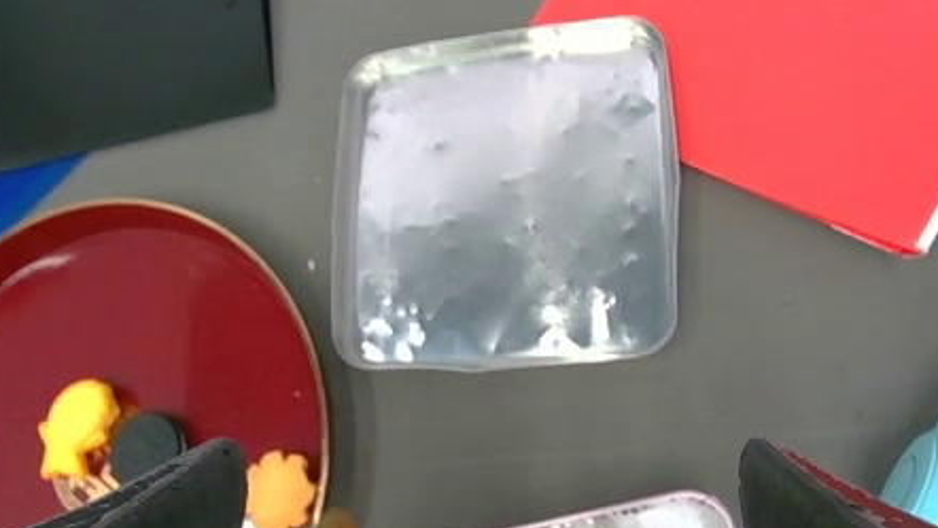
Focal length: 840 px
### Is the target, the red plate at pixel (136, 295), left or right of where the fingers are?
left

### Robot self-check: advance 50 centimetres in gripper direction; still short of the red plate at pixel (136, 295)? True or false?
false

